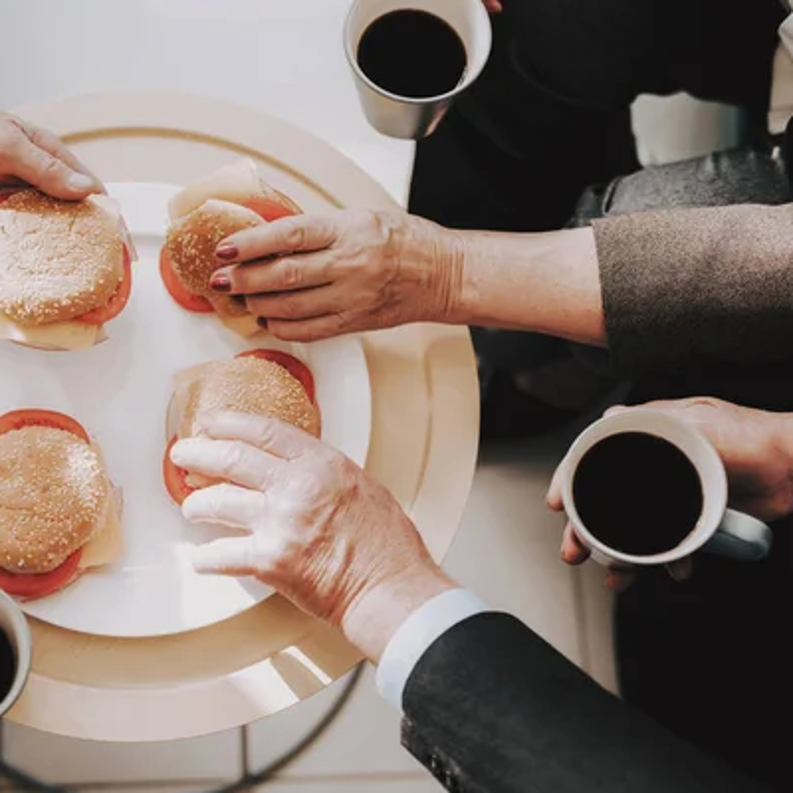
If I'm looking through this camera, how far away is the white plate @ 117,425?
Around 103.0cm

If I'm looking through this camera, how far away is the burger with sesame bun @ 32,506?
Around 96.8cm

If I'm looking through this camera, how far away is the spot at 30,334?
Around 99.9cm

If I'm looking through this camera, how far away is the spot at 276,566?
Around 95.2cm

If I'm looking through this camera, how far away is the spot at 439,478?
Around 103.6cm

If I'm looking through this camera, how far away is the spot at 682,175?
Around 110.1cm

